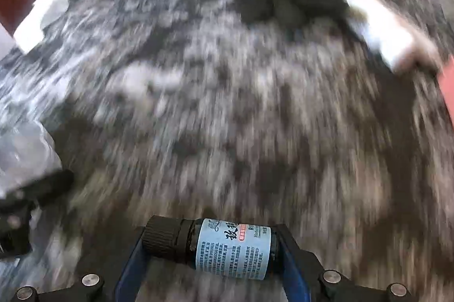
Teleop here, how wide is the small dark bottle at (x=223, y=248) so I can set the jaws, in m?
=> Around 0.022 meters.
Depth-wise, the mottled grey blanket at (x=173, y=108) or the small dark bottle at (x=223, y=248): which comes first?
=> The small dark bottle.
